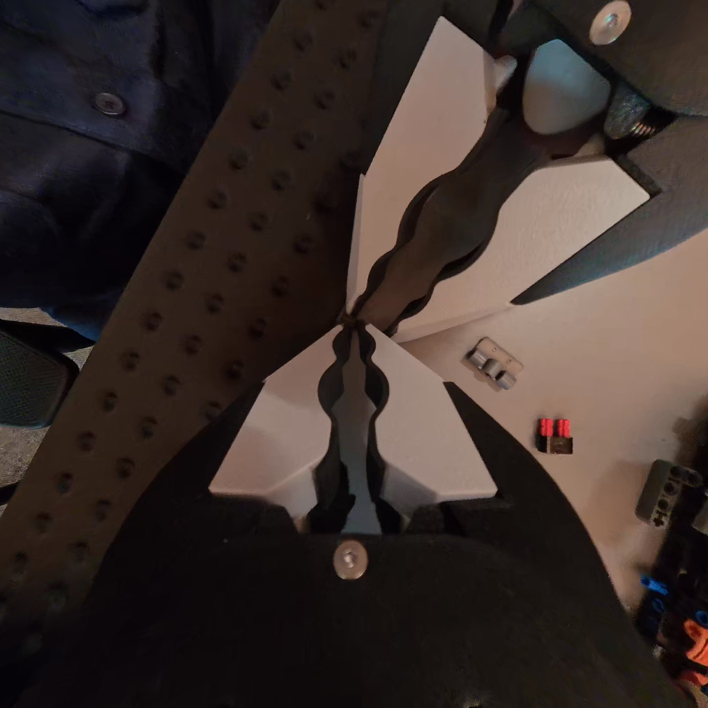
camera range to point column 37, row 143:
13.8 cm
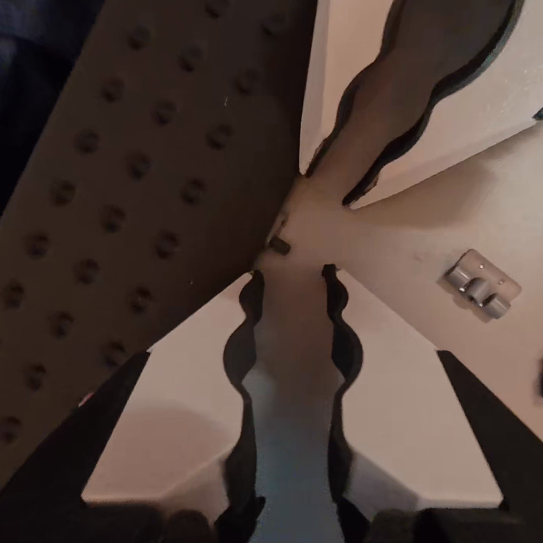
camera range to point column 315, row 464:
14.5 cm
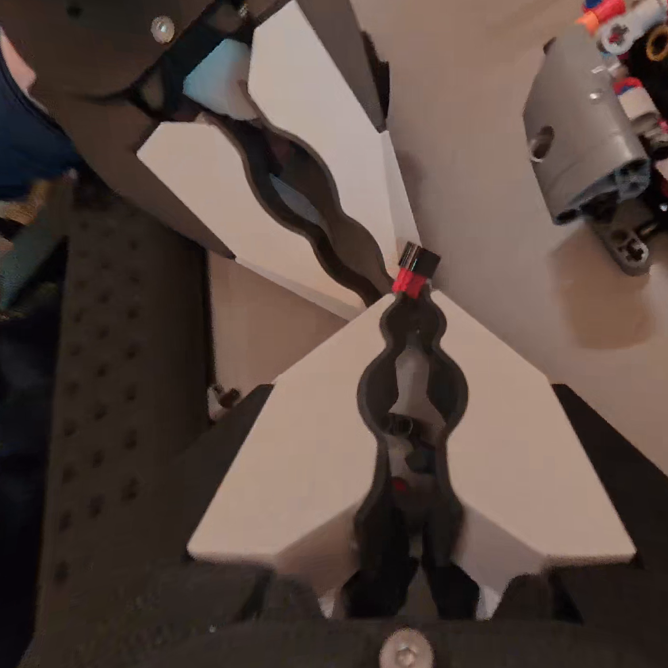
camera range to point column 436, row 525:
14.2 cm
